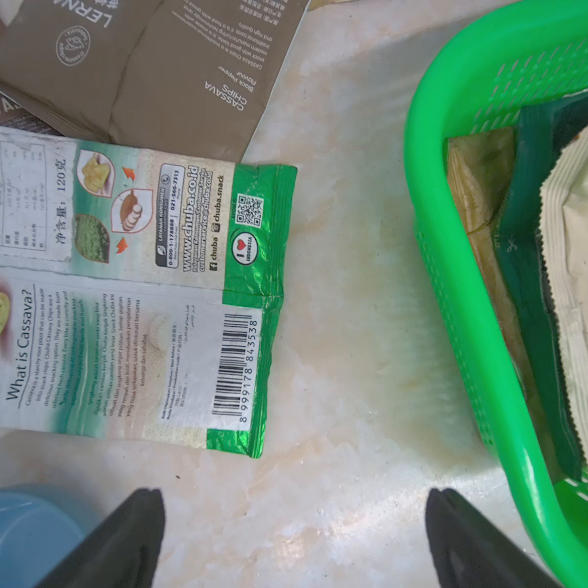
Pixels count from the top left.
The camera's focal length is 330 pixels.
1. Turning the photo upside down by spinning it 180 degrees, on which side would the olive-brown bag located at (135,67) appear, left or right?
right
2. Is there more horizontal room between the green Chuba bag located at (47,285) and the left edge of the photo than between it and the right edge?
no
